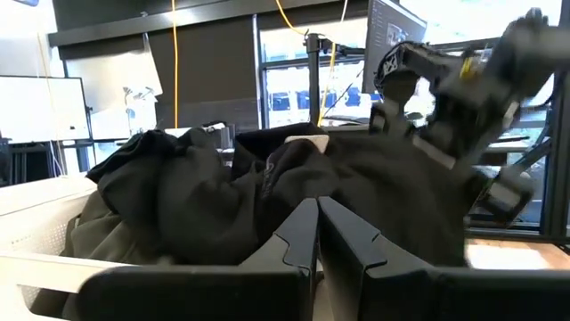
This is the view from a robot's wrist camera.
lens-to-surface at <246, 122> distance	3.3 metres
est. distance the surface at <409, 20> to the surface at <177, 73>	2.9 metres
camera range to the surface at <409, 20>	1.2 metres
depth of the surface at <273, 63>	3.2 metres
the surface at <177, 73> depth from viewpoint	3.4 metres
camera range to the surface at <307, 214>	0.1 metres
